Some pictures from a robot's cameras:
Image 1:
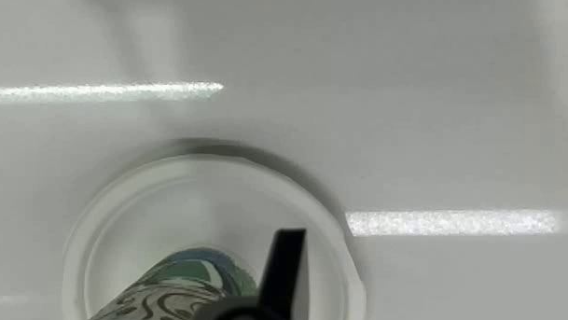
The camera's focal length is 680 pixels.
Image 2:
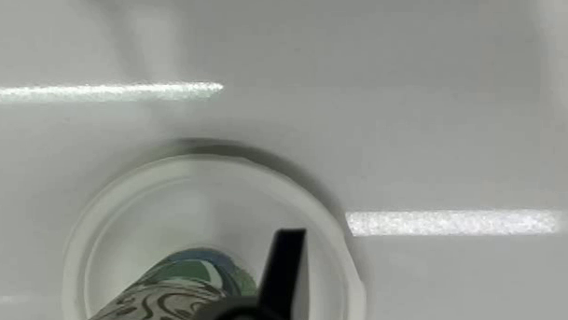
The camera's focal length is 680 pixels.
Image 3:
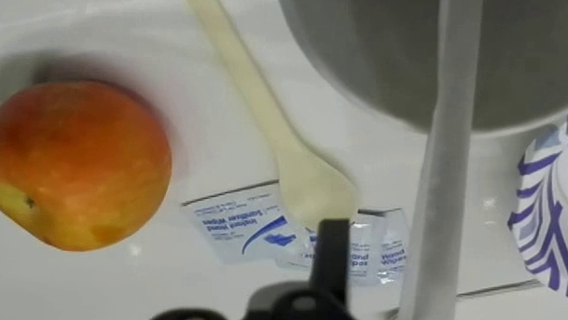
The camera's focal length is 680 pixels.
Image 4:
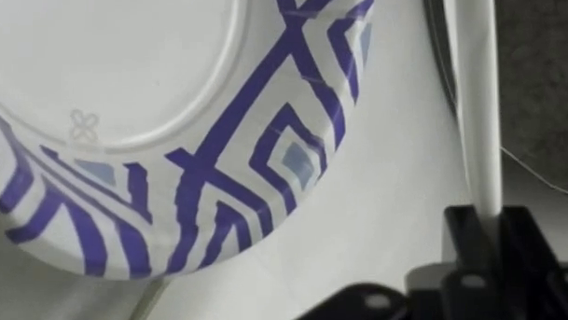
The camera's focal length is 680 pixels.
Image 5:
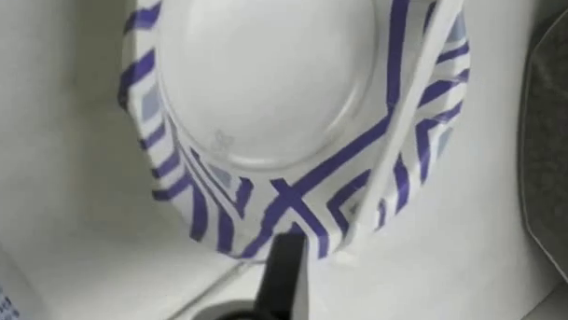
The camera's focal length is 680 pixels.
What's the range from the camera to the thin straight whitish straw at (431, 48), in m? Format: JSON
{"result_m": 0.282}
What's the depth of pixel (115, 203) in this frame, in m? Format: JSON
{"result_m": 0.238}
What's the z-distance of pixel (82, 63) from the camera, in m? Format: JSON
{"result_m": 0.220}
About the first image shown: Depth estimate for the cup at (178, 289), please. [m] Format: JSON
{"result_m": 0.279}
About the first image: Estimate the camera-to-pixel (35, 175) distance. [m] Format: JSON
{"result_m": 0.344}
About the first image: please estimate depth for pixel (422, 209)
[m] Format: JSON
{"result_m": 0.323}
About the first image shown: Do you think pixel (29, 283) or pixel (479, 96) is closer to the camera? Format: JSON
{"result": "pixel (479, 96)"}
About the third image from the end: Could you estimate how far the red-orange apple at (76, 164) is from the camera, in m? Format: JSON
{"result_m": 0.281}
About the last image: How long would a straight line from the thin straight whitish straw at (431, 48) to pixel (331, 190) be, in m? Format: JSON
{"result_m": 0.074}
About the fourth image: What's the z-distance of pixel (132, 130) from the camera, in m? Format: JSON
{"result_m": 0.192}
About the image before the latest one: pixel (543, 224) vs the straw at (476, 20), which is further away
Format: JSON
{"result": "pixel (543, 224)"}
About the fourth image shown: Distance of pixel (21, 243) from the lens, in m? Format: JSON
{"result_m": 0.147}
